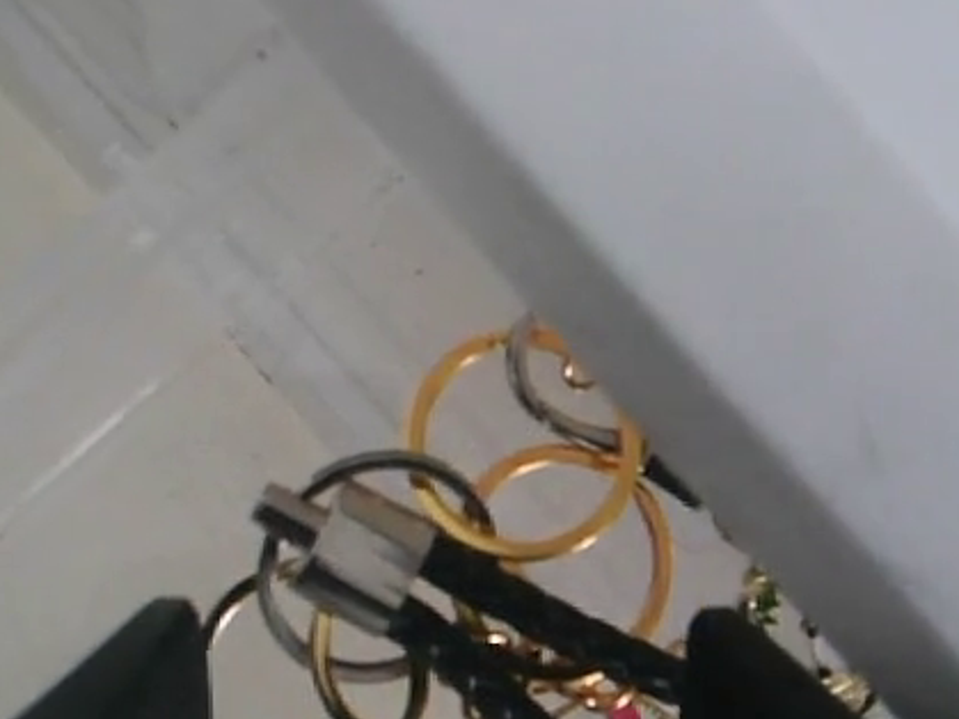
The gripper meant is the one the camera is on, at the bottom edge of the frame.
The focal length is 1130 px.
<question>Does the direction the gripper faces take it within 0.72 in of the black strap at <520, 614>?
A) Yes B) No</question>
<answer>A)</answer>
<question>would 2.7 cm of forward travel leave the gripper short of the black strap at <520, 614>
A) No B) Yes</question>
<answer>A)</answer>
